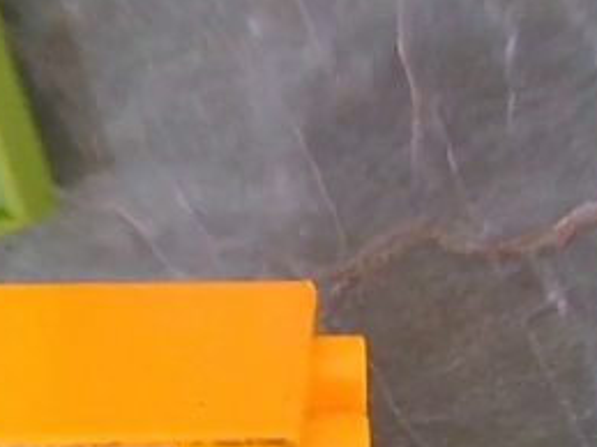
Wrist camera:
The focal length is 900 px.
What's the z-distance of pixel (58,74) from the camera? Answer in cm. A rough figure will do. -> 12
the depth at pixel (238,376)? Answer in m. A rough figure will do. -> 0.07
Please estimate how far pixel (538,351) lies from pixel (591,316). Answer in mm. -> 8
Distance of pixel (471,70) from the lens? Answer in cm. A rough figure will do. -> 11
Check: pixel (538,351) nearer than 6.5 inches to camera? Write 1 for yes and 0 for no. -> 1
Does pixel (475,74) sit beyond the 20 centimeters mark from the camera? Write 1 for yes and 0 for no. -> 0
